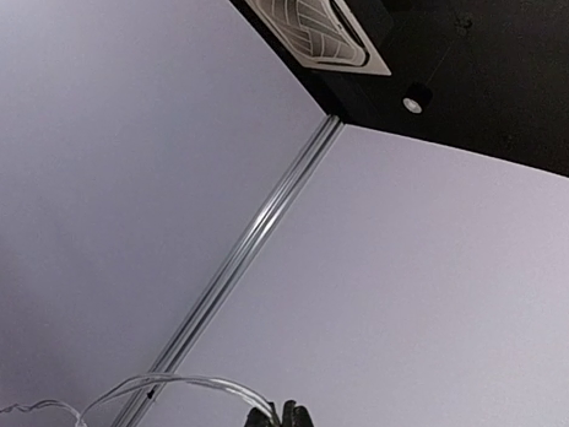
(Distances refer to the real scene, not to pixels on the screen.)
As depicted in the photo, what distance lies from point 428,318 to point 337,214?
25.2cm

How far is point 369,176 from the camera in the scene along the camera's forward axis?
0.708 m

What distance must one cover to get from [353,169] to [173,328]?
1.461 feet

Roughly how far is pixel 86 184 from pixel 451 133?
380.9cm

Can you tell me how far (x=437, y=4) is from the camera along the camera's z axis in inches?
104.26

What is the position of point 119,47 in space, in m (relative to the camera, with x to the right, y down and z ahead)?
(-0.244, -0.247, 0.555)

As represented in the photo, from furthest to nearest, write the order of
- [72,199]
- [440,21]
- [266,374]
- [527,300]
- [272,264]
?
[440,21]
[272,264]
[266,374]
[72,199]
[527,300]

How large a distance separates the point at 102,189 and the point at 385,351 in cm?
47.9

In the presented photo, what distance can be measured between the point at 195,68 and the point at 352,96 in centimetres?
311.1

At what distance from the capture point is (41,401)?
0.619 metres

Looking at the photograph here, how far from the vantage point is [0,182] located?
50.1 cm

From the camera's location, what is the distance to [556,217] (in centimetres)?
47.2

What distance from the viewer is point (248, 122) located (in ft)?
2.391

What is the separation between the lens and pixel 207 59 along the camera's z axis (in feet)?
2.118

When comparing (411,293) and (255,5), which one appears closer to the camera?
(411,293)

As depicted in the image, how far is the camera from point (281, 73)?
0.740m

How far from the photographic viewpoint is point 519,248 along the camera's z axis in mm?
488

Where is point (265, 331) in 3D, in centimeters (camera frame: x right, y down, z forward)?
(-3.1, 19.5, 67.2)

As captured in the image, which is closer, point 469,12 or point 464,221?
point 464,221

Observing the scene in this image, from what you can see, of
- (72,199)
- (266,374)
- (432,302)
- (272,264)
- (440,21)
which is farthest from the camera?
(440,21)

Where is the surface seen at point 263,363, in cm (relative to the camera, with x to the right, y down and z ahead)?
(-3.4, 24.1, 64.2)

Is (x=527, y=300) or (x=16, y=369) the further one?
(x=16, y=369)

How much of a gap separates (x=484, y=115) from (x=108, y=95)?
3540 mm
